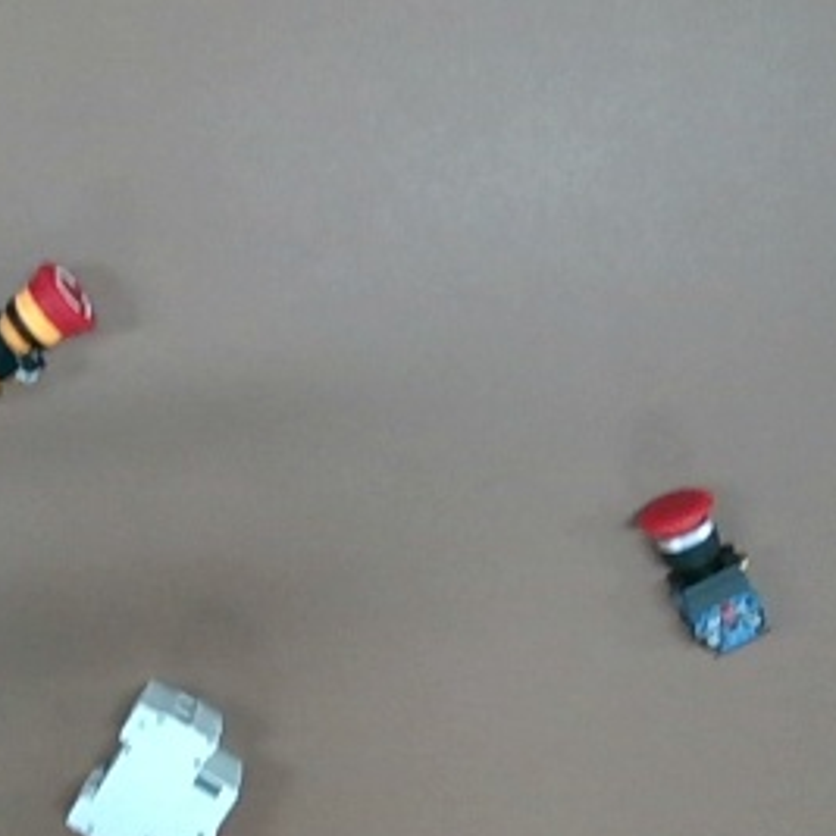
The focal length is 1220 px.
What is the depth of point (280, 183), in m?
0.586
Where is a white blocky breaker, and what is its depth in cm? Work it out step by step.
Position in the image: (164, 790)
Edges: (115, 755), (225, 816)
Apparent size = sqrt((225 - 115)**2 + (816 - 755)**2) = 126 px
Actual size ~ 6.2 cm
Depth = focal length * actual size / apparent size = 1220 * 6.2 / 126 = 60.0 cm
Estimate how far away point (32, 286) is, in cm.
56.5
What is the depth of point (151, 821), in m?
0.598
